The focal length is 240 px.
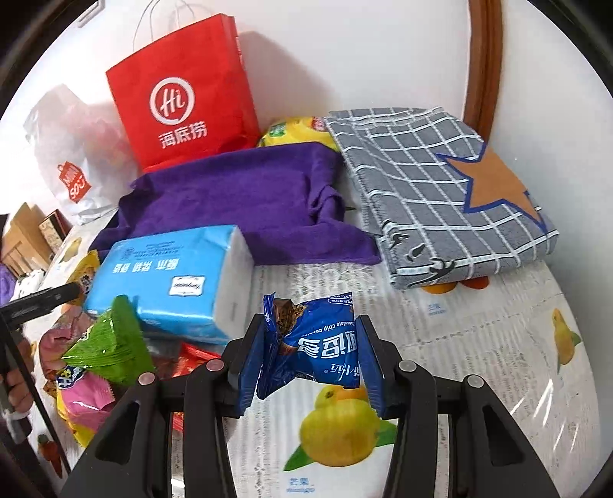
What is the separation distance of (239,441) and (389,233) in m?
0.196

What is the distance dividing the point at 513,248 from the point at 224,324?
28.1 centimetres

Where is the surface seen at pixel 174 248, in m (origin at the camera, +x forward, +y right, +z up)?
(0.164, -0.107, 0.010)

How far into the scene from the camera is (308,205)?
0.244 meters

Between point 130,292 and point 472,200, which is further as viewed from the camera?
point 472,200

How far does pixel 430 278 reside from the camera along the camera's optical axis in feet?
0.558

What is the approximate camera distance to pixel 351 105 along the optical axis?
0.387 m

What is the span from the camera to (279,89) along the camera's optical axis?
35.5cm

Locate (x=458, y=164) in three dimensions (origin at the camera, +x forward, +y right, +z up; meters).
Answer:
(0.278, 0.217, 0.141)

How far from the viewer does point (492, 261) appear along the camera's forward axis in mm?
173

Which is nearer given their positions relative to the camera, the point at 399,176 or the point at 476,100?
the point at 399,176

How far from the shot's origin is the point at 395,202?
0.205 m

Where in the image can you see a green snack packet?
(111, 341)

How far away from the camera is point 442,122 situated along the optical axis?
298 mm

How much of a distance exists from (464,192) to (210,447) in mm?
329

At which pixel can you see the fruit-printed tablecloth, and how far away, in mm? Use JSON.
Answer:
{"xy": [498, 345], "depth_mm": 144}

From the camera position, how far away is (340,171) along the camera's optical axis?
1.020ft

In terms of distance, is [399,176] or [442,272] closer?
[442,272]

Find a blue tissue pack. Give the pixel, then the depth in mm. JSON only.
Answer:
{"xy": [172, 276], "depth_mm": 146}
